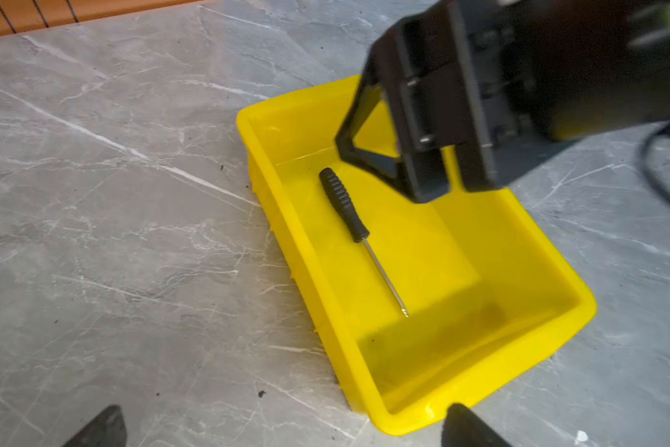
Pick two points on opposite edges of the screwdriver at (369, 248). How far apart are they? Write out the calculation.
True span ~ 14.3 cm
Endpoints: (323, 169), (408, 315)
Span in the image = sqrt((408 - 323)**2 + (315 - 169)**2) = 169 px
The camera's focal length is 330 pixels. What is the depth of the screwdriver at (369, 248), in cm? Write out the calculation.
Distance = focal length * true span / span in the image = 330 * 14.3 / 169 = 27.9 cm
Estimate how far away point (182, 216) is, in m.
0.302
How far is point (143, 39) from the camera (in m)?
0.399
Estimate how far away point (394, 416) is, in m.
0.178
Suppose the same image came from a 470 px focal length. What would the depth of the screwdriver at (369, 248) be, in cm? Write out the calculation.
Distance = focal length * true span / span in the image = 470 * 14.3 / 169 = 39.8 cm
